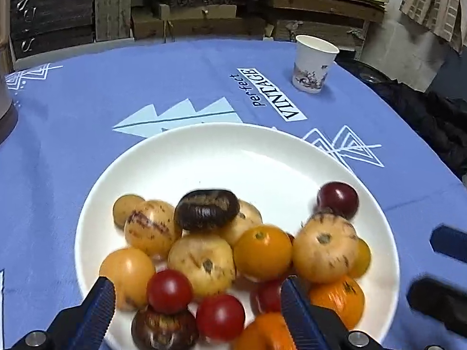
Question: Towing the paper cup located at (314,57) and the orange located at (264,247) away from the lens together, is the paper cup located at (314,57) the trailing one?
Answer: no

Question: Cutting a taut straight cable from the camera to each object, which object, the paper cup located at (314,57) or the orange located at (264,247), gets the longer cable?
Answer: the paper cup

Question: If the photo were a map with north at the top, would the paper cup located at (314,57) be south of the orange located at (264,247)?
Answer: no

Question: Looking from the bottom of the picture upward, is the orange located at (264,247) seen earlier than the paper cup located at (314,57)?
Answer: yes

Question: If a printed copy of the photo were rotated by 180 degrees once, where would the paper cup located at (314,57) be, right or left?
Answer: left

